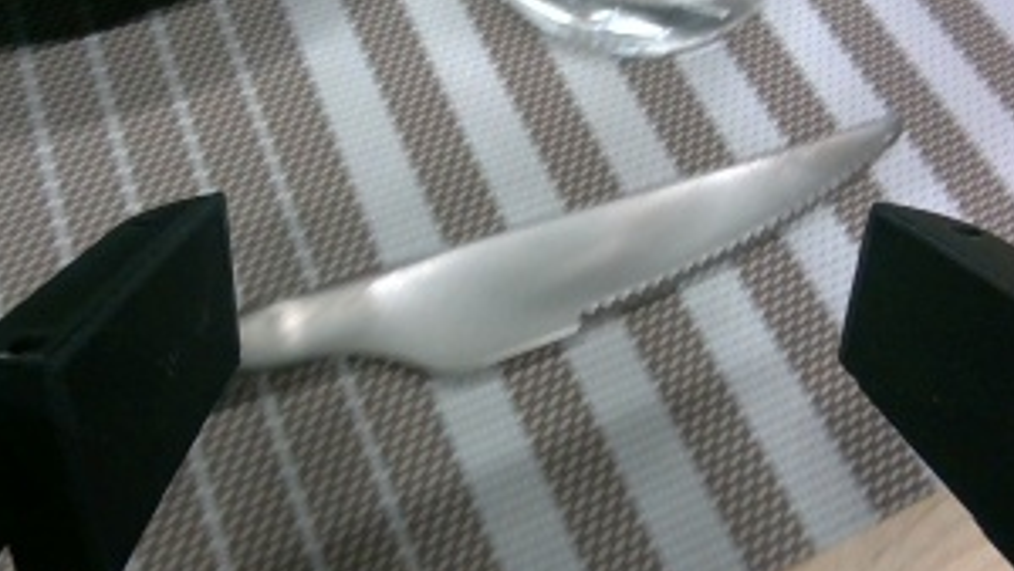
[request] need width of the knife seen at (x=444, y=315)
Use mm.
[reply] 17
[request] whats closer to the camera the knife seen at (x=444, y=315) or the striped placemat seen at (x=302, y=69)
[reply] knife
[request] How long is it, the knife seen at (x=444, y=315) in mm?
[reply] 102
